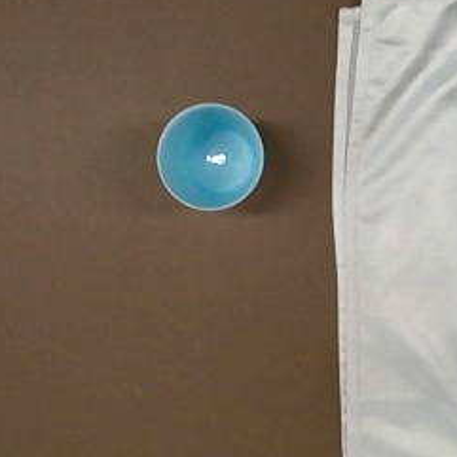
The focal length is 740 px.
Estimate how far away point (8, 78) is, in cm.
60.9
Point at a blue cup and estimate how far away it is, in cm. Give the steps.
Position in the image: (211, 150)
Edges: (156, 156), (262, 156)
Span in pixels = 262 − 156 = 106 px
True span ≈ 7.9 cm
Depth = focal length × true span ÷ span in pixels = 740 × 7.9 ÷ 106 = 55.2 cm
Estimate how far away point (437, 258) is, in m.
0.606
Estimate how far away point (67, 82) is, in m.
0.608
